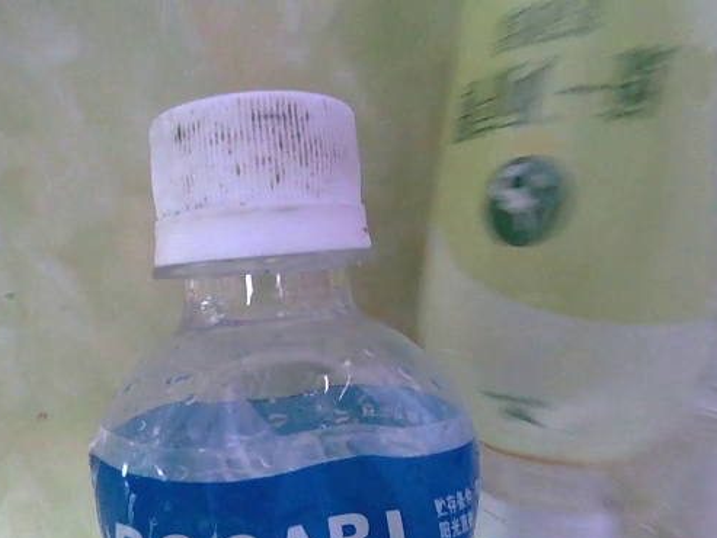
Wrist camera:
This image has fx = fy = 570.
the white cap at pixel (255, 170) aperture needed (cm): 2.0
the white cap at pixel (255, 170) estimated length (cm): 2.8
